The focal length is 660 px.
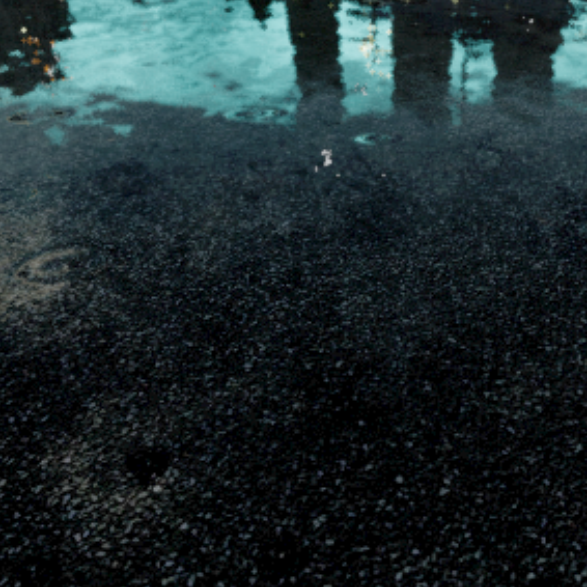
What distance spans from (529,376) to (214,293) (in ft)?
2.31

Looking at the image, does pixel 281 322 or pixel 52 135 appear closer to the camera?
pixel 281 322

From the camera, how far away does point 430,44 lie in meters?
4.11

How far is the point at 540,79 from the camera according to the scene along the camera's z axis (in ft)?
10.1

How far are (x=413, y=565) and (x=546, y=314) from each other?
0.65 meters

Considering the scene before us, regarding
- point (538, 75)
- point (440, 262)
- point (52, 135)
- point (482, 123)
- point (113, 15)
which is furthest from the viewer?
point (113, 15)

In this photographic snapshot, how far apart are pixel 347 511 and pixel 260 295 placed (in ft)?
2.13

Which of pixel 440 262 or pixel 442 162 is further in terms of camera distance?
pixel 442 162

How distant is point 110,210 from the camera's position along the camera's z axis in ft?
6.51

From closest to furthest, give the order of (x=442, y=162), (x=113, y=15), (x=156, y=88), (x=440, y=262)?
(x=440, y=262) → (x=442, y=162) → (x=156, y=88) → (x=113, y=15)

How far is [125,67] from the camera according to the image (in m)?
3.89

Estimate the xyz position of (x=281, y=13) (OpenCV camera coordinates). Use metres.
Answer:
(-0.05, -2.32, 5.75)

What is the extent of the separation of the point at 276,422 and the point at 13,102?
268 centimetres

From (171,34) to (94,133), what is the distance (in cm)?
251

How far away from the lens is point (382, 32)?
4.63 meters

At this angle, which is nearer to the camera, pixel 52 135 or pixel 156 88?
pixel 52 135

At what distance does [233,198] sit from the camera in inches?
78.4

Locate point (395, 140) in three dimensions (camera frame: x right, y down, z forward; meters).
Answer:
(0.37, -0.55, 2.38)

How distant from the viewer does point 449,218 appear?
5.63ft

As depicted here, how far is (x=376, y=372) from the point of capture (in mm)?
1159

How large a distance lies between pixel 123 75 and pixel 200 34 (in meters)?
1.38

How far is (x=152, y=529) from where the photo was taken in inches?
36.2

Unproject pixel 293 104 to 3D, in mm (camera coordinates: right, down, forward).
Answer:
(22, -802, 2931)
